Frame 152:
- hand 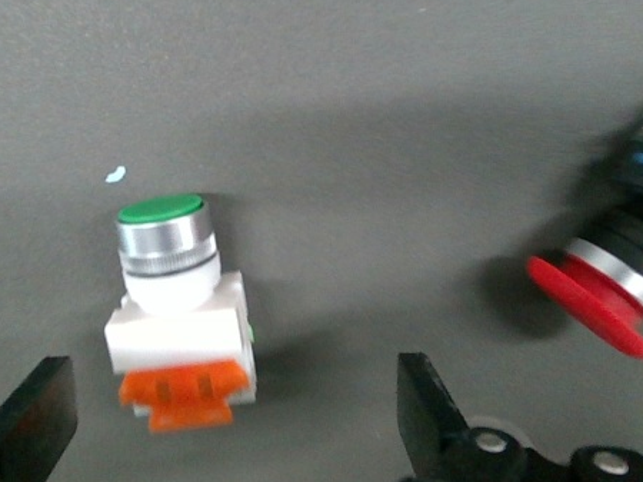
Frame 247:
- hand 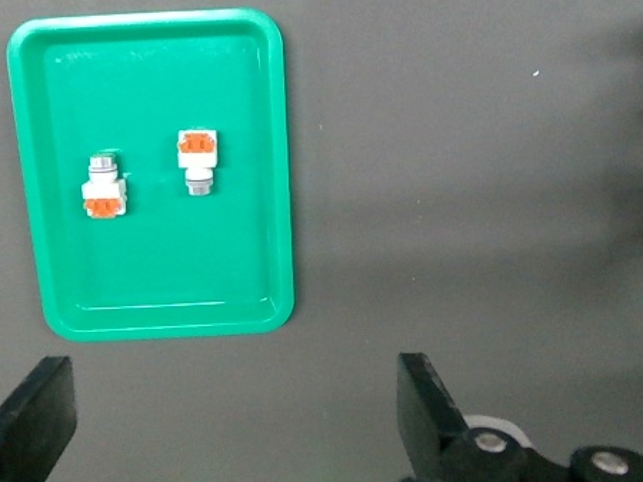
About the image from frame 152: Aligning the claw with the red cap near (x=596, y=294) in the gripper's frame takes 10.0 centimetres to the right and 3.2 centimetres up.
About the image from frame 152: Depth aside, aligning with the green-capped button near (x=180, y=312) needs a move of 1.6 centimetres to the left and 2.6 centimetres up.
